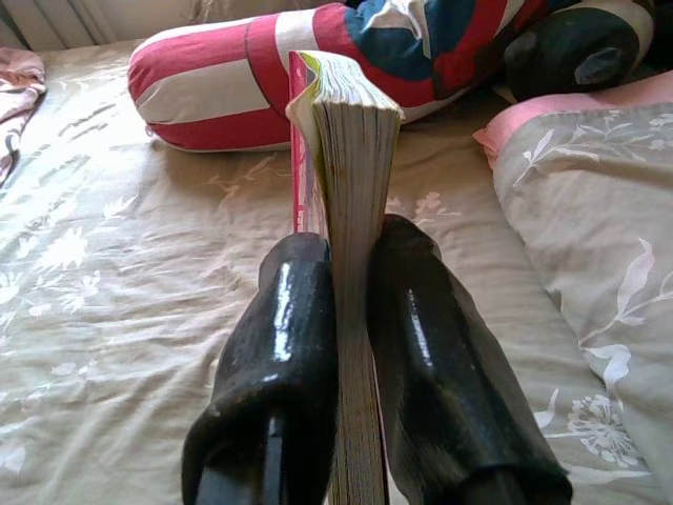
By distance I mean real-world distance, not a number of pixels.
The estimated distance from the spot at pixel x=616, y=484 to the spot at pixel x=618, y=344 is 0.113m.
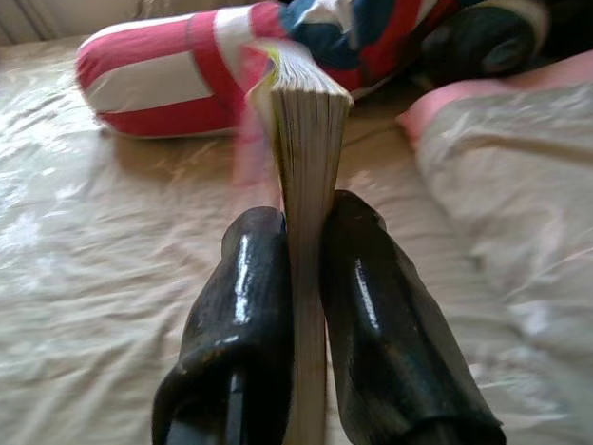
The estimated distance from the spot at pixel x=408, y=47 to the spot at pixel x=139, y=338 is 0.629m.
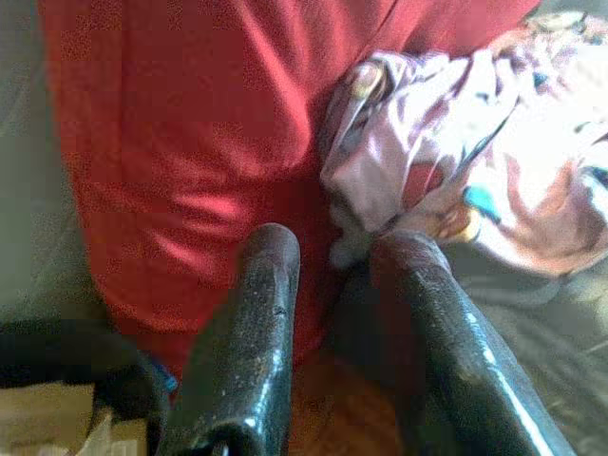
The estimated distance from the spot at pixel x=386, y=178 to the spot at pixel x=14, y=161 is 0.368m.
